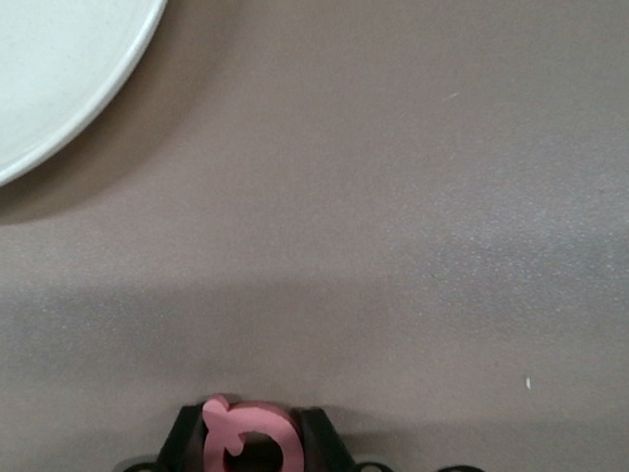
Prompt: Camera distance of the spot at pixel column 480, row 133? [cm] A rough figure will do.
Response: about 16 centimetres

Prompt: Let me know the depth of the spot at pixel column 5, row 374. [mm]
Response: about 160 millimetres

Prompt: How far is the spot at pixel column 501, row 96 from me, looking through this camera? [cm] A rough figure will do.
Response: about 16 centimetres

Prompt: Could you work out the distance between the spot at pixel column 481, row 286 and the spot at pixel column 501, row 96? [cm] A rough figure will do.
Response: about 6 centimetres

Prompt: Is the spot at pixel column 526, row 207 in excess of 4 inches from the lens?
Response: yes

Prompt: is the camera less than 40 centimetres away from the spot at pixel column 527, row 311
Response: yes

